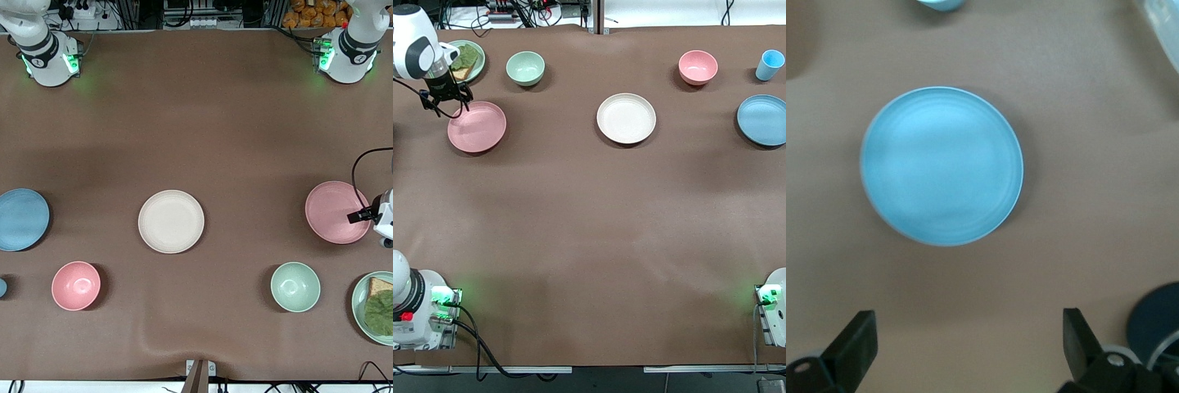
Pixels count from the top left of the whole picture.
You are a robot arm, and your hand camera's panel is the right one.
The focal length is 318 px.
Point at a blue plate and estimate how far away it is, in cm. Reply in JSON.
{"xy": [941, 163], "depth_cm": 40.3}
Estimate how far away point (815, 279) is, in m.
0.462
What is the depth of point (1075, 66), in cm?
36.6
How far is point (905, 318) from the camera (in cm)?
47.9
